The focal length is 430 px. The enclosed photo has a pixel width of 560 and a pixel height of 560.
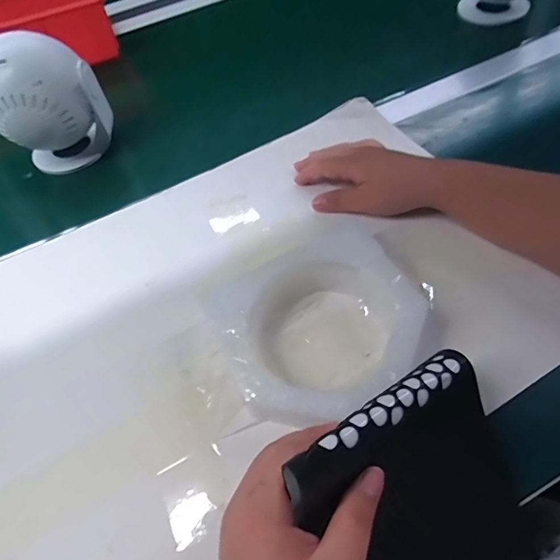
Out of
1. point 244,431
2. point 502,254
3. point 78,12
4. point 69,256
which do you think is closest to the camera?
point 244,431

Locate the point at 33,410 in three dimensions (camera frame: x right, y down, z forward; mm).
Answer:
(-192, 102, 333)

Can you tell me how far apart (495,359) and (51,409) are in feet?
1.123

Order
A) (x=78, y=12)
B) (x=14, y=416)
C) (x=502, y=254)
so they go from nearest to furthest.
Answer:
1. (x=14, y=416)
2. (x=502, y=254)
3. (x=78, y=12)

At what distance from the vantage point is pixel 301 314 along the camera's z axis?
351 mm

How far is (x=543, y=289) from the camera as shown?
0.344 meters

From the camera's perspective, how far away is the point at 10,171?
29.77 inches

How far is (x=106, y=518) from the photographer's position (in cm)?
28.0

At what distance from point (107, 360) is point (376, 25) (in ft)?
2.214

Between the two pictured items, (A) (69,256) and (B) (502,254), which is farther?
(A) (69,256)

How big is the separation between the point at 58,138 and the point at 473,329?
447mm

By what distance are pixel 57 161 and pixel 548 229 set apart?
1.696ft

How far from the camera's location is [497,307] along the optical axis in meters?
0.341

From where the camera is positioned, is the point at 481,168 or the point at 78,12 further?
the point at 78,12

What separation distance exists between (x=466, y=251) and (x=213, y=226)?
235 mm

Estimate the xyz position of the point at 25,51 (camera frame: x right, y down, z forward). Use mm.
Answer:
(-246, -221, 414)

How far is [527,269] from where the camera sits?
0.355 m

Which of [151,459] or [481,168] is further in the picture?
[481,168]

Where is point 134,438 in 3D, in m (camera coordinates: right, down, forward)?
(-0.106, 0.116, 0.312)

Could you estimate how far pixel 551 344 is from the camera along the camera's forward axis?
32.2 centimetres

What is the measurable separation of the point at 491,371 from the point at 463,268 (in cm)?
8.8

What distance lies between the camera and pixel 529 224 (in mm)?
347

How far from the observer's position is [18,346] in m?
0.366
